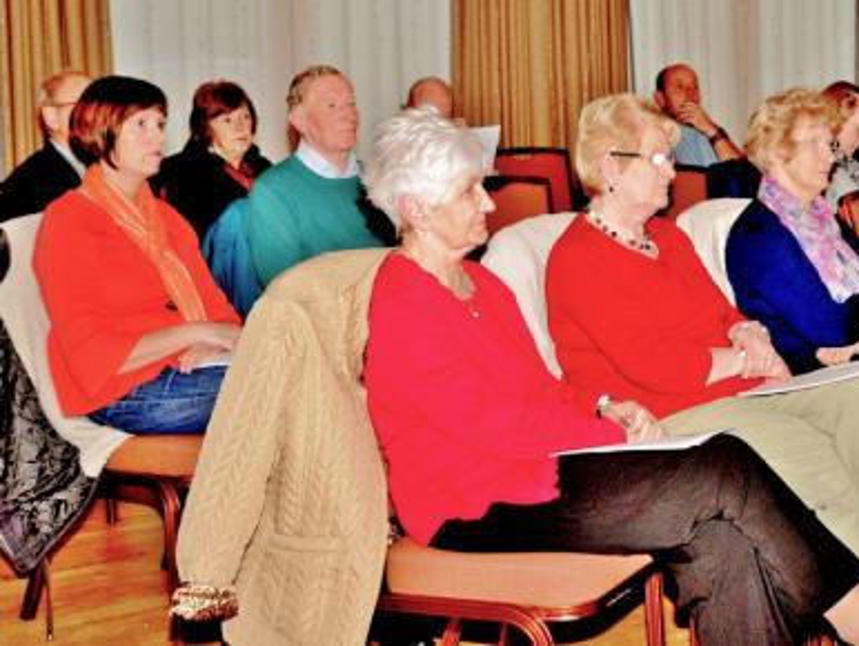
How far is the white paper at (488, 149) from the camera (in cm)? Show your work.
Edges: (485, 125), (490, 175)
Real span: about 13.3 cm
Apparent span = sqrt((490 - 485)^2 + (175 - 125)^2) = 50 px
Focal length: about 1440 px
Distance from the camera = focal length * real span / apparent span = 1440 * 13.3 / 50 = 383.0 cm
